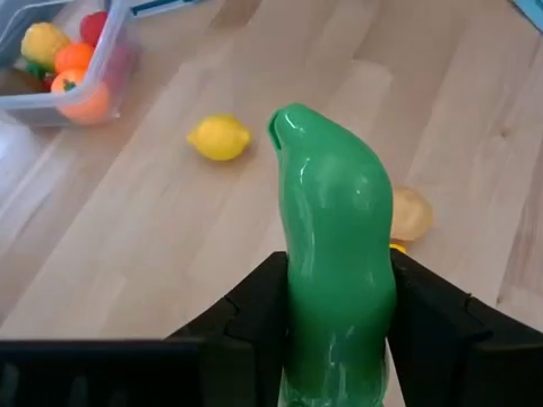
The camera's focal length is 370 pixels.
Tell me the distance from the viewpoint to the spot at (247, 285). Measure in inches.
Around 3.2 in.
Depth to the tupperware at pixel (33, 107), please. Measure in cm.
Around 38.2 cm.
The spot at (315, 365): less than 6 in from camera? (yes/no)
Yes.
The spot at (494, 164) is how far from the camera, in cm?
Around 30.0 cm.
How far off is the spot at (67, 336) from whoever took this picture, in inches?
Around 12.6 in.
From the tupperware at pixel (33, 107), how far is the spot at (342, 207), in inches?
Around 16.2 in.
